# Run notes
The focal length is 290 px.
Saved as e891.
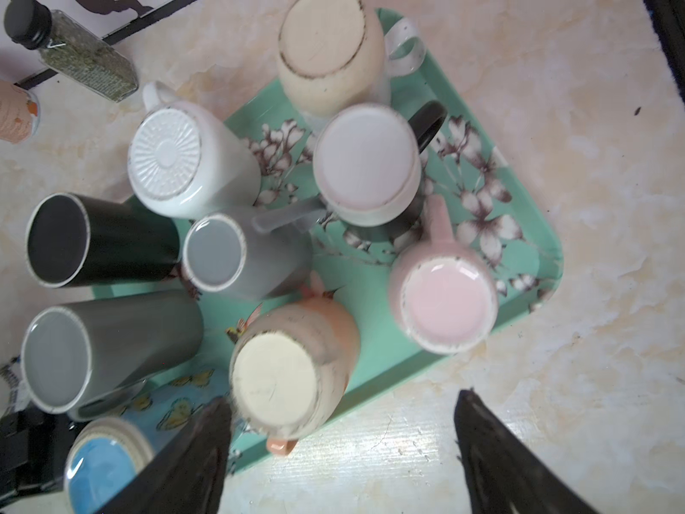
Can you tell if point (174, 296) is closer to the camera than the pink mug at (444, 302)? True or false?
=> false
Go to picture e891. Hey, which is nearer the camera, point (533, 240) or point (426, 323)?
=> point (426, 323)
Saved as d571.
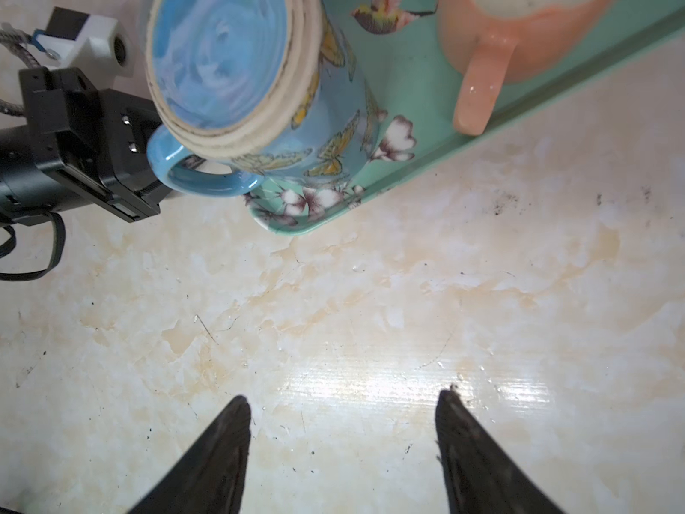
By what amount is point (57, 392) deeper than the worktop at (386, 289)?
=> 140 millimeters
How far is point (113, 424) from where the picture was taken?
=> 330 millimeters
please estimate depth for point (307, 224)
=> 221 millimeters
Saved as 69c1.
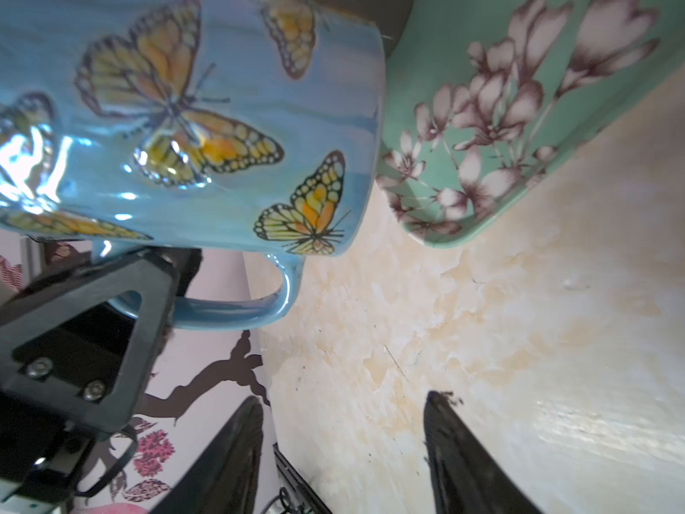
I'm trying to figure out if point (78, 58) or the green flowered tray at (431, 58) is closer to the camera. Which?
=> point (78, 58)
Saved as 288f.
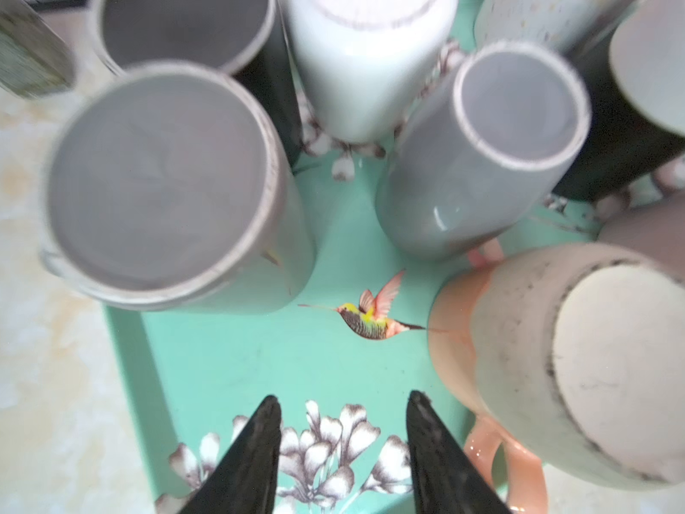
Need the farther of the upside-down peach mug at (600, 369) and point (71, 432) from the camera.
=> point (71, 432)
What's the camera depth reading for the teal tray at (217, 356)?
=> 188 millimeters
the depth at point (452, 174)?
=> 118 millimeters
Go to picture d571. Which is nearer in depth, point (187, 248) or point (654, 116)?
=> point (654, 116)
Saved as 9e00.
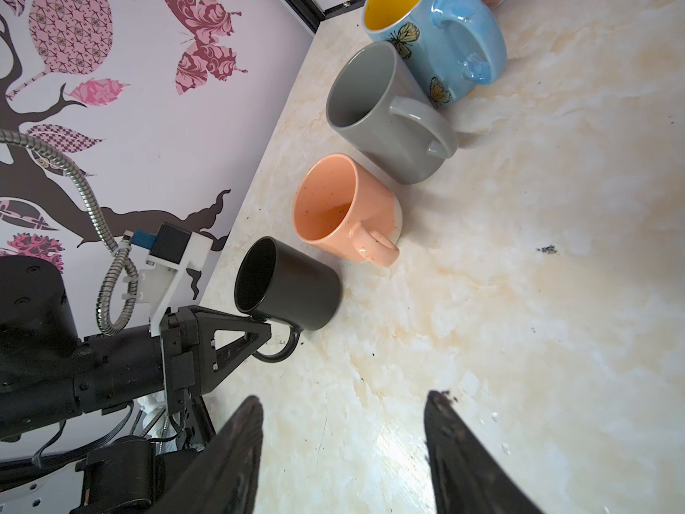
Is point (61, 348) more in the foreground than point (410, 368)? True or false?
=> true
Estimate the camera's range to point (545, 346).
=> 214 millimeters
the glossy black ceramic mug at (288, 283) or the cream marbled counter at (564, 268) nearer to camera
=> the cream marbled counter
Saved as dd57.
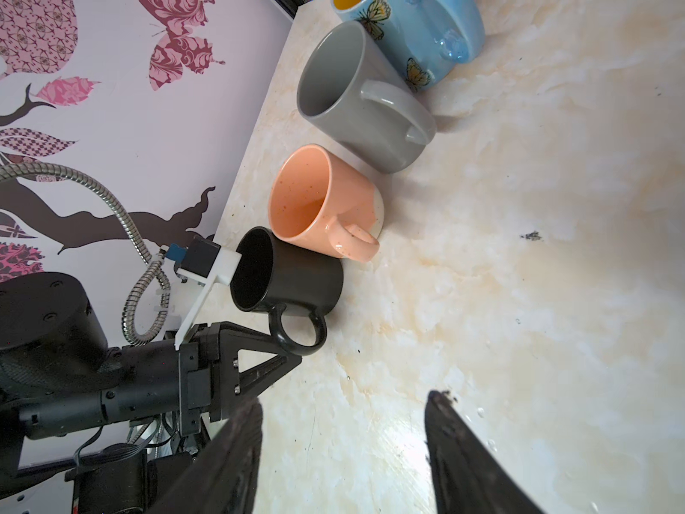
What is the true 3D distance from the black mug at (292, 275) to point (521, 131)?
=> 230 millimeters
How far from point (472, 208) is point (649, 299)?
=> 121 millimeters
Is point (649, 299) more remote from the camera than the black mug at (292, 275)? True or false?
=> false
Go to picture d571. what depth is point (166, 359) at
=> 296 millimeters
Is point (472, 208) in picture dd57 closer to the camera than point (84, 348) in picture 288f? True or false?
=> false
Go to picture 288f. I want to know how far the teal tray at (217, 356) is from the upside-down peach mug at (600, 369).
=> 191 millimeters
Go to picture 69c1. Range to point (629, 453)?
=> 126 millimeters
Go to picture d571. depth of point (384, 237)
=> 215 millimeters
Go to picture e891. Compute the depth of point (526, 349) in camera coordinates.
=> 256 millimeters
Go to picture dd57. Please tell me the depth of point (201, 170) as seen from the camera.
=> 600 millimeters
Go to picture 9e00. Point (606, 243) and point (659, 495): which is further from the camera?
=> point (606, 243)
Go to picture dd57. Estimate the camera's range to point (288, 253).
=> 281 millimeters
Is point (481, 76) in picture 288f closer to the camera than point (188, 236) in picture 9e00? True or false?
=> true
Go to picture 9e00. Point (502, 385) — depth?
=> 225 millimeters
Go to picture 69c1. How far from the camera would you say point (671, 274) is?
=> 106 millimeters
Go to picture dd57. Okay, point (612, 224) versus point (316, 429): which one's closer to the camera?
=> point (612, 224)
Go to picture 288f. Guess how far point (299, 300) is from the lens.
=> 195 millimeters
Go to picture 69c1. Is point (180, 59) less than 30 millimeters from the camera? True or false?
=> false
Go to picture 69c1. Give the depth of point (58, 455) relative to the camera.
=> 128 millimeters
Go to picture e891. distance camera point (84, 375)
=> 211 millimeters
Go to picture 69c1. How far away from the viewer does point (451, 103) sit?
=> 168 millimeters
